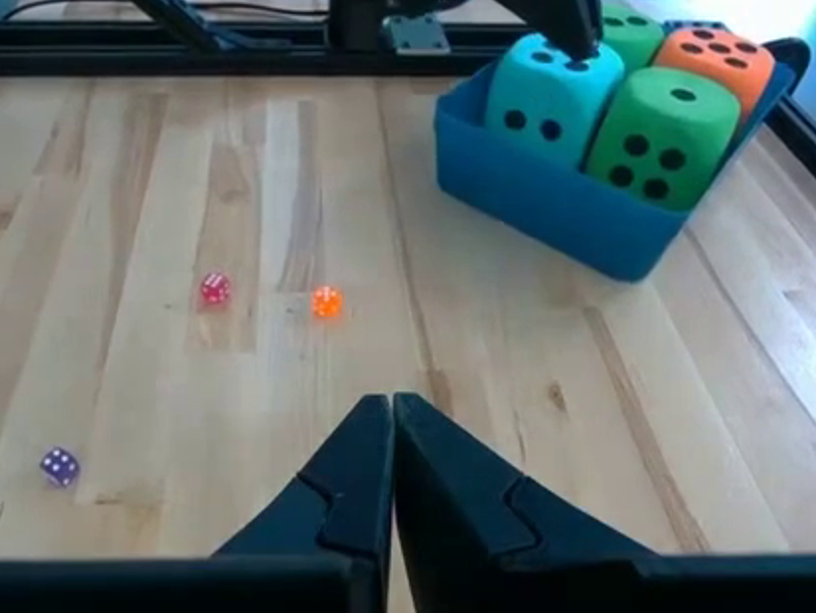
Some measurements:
What's the forward offset of the blue tray @ (571, 212) from the fingertips along the tool axis? No need to be exact. Answer in a sentence. Along the tool axis, the blue tray @ (571, 212) sits beyond the tool tip by 33 centimetres.
How much should the claw move across and up or down to aim at the green die @ (672, 115)? No need to be exact. Answer in a sentence. To line the gripper up with the green die @ (672, 115), it should move 20 centimetres right and 3 centimetres up.
how far left or right do the fingers have to go to be in line with the blue tray @ (571, 212)
No need to be exact. Answer in a sentence. The lateral shift required before the jaws line up with the blue tray @ (571, 212) is 14 centimetres right.
Hey, is the small pink die @ (216, 285) within 13 centimetres of your fingertips right now? Reply YES or NO. NO
Depth reading at the green die @ (672, 115)? No need to be exact. Answer in a sentence. The green die @ (672, 115) appears at a camera distance of 42 centimetres.
